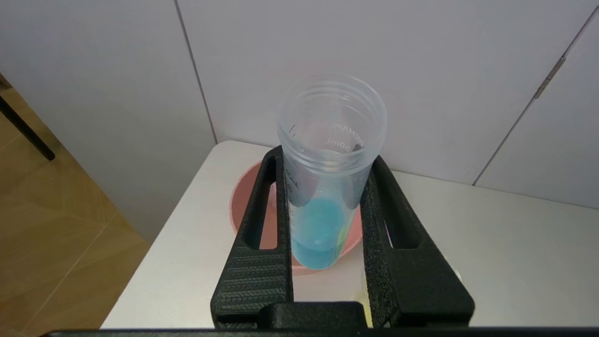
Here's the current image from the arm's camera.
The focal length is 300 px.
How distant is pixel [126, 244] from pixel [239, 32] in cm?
118.7 cm
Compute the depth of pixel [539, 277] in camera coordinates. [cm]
34.9 cm
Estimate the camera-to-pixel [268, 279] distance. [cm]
7.1 cm
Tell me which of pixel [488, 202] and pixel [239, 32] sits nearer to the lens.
pixel [239, 32]
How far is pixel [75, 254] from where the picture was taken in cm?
120.7 cm
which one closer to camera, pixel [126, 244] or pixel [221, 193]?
pixel [221, 193]
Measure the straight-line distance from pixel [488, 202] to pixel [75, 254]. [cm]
143.6 cm
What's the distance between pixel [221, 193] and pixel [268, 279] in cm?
37.6 cm
